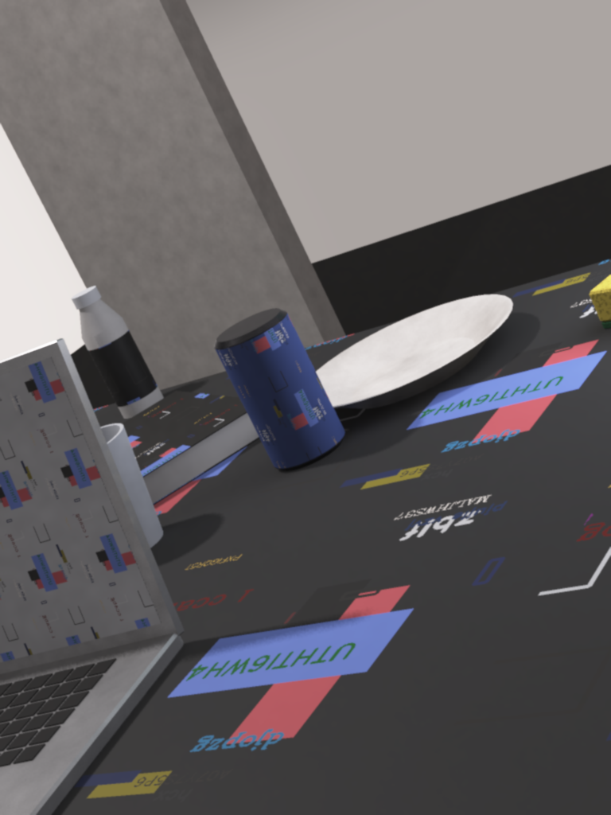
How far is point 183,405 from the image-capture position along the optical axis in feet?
5.147

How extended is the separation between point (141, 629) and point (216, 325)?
3.606m

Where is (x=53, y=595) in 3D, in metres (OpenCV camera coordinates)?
(-0.174, 0.130, 1.102)

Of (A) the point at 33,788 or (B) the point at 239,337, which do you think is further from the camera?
(B) the point at 239,337

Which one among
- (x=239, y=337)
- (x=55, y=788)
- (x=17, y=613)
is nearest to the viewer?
(x=55, y=788)

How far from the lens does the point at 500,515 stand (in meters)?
1.030

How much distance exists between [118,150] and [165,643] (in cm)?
361.4

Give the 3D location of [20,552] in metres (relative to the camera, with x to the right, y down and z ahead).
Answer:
(-0.197, 0.101, 1.103)

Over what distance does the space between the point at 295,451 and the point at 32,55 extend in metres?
3.466

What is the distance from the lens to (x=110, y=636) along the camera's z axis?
3.579 feet

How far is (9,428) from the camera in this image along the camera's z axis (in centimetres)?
107.6

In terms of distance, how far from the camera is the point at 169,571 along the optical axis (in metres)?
1.221

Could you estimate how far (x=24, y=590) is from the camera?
1.112m

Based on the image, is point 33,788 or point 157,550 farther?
point 157,550

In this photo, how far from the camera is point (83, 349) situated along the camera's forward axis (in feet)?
24.988

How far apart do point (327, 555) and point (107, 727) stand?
207mm

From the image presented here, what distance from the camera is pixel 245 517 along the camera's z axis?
1.258 m

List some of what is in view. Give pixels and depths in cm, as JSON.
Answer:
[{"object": "plate", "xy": [413, 352], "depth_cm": 146.0}]
